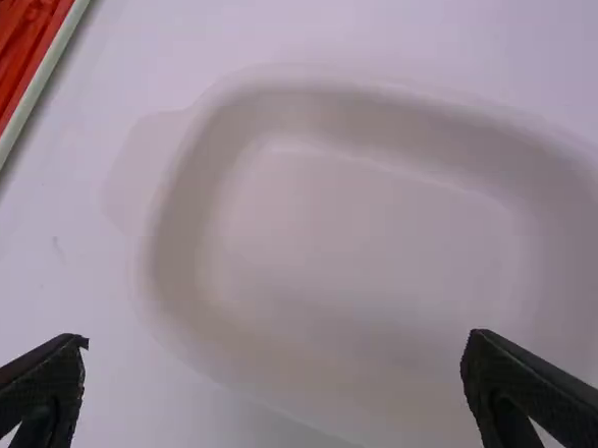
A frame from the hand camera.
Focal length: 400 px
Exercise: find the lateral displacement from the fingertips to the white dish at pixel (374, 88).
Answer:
Right: 5 centimeters.
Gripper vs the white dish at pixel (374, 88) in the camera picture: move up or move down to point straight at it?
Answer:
Up.
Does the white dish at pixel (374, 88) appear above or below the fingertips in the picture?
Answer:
Above.
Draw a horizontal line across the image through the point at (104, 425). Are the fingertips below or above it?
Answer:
Above.
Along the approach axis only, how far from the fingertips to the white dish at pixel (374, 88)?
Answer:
12 centimeters.
